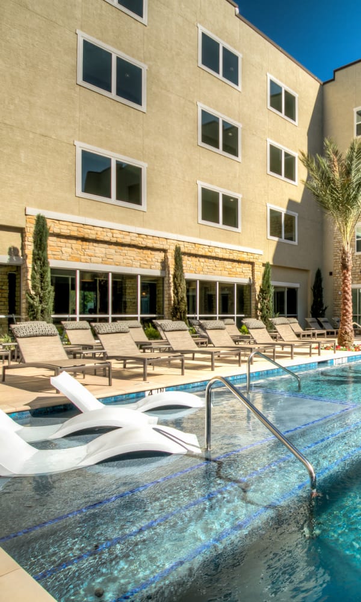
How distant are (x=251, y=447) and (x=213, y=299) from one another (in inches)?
521

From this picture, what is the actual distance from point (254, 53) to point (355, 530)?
20.8 meters

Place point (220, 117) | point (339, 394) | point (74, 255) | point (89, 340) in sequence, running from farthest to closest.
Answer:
1. point (220, 117)
2. point (74, 255)
3. point (89, 340)
4. point (339, 394)

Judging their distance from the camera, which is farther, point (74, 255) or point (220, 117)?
point (220, 117)

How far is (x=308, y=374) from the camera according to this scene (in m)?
9.62

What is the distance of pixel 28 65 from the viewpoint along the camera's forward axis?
12.3m

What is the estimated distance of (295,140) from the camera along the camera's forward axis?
71.7 feet

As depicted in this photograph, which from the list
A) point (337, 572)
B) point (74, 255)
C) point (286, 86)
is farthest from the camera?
point (286, 86)

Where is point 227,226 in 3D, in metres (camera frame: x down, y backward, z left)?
(-3.06, -18.23, -1.91)

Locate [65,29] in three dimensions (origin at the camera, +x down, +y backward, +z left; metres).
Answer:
(-8.04, -13.21, 3.41)

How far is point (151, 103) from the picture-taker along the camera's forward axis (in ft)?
50.9

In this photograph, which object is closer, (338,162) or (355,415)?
(355,415)

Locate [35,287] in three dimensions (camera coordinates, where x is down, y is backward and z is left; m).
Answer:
(-0.36, -12.02, 3.90)

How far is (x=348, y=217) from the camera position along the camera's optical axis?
49.6 ft

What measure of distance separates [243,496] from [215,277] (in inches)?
570

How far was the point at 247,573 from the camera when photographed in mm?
2578

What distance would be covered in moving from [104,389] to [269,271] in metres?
13.7

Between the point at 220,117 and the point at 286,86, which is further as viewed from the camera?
the point at 286,86

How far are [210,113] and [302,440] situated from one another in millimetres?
15603

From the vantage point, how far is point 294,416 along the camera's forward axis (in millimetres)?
5902

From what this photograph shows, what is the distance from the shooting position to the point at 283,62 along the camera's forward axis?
21.1 m

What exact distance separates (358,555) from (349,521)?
0.39 meters

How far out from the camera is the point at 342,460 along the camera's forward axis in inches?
169
